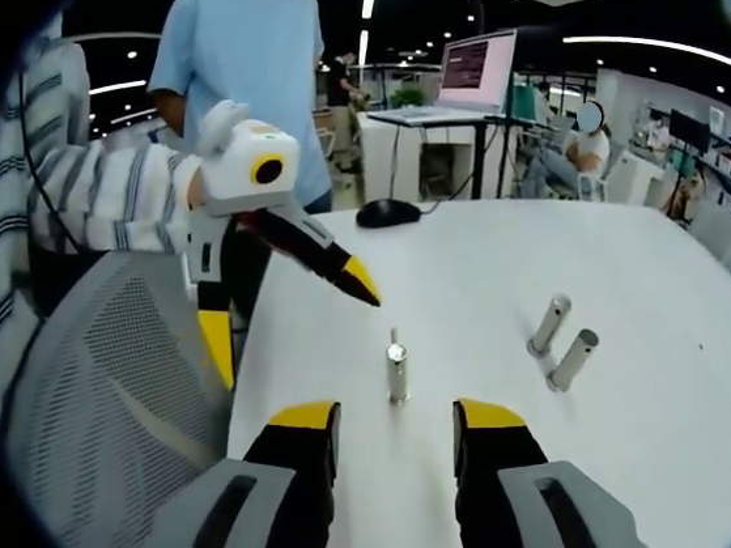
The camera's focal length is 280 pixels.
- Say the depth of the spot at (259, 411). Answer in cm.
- Roughly 20.5 cm.
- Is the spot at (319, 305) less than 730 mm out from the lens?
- yes
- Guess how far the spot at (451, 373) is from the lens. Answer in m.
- Maybe 0.222 m.
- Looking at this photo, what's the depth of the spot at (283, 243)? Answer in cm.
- Depth: 23.5 cm.
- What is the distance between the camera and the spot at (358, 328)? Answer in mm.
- About 277 mm.
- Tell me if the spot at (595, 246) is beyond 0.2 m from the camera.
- yes
